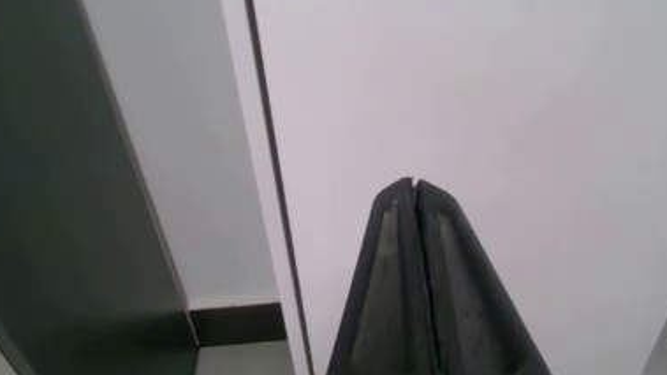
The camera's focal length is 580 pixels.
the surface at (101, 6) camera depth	53.1 centimeters
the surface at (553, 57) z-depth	26.3 centimeters
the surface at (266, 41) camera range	25.9 centimeters
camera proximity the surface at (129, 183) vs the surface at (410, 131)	the surface at (410, 131)
